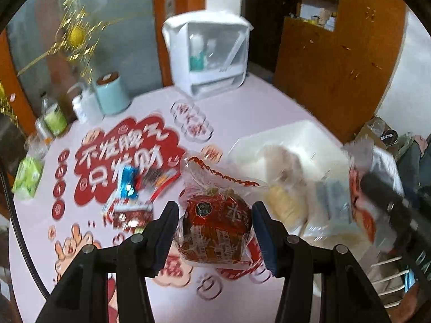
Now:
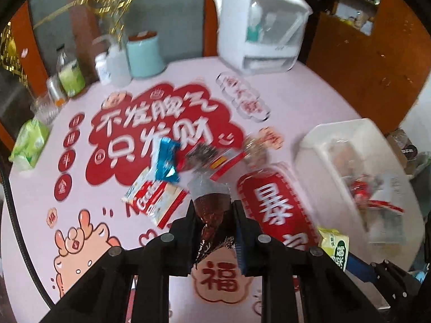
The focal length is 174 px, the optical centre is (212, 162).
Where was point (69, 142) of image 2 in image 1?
[59, 175]
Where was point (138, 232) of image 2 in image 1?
[112, 236]
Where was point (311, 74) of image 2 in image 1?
[263, 85]
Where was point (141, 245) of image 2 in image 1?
[114, 245]
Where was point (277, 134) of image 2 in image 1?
[217, 150]
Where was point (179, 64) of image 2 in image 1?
[141, 98]
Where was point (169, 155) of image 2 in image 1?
[129, 179]
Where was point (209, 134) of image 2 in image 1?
[160, 159]
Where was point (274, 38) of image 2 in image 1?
[218, 61]
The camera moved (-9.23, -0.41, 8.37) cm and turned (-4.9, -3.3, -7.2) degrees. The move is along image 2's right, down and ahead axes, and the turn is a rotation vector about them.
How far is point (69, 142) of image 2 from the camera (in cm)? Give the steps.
Match in image 1: (59, 175)
Lens distortion: too large to triangulate
Depth by eye ~ 30.6 cm
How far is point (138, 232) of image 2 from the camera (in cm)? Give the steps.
Match in image 1: (112, 236)
Lens distortion: too large to triangulate
Depth by eye ~ 22.0 cm
